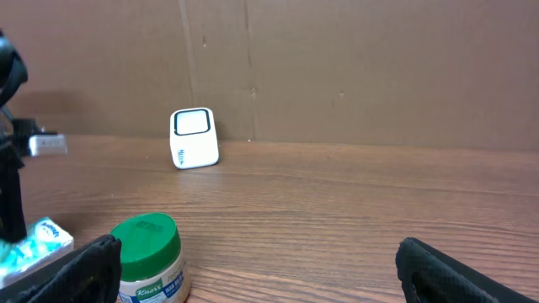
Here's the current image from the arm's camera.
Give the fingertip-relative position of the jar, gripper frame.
10.1 cm to the left; 13.4 cm down; 9.9 cm forward

